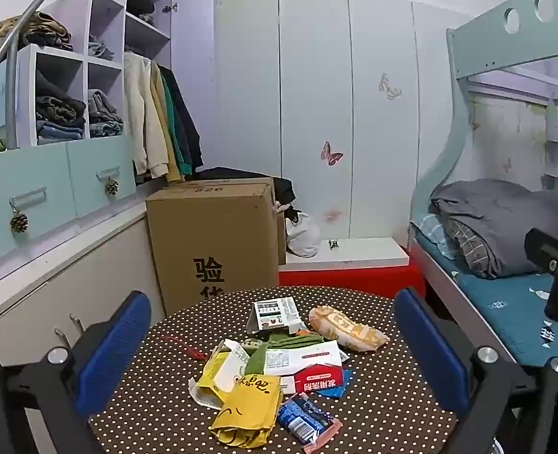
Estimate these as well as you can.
Give a pixel on a cardboard box, and its distance along the optical axis in cm.
Answer:
(216,242), 101.5 centimetres
How much farther than the yellow bag near (247,414) is point (374,38) from the camera in cm?
Answer:
About 108.6 centimetres
What distance separates point (505,95) from the camera in cm?
Answer:
About 134.2 centimetres
Do you see a yellowish bread packet anywhere?
Answer:
Yep
How much distance separates the camera from the blue wrapper near (307,419) in cm?
Answer:
About 29.5 centimetres
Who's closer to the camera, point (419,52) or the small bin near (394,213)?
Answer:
No small bin in view
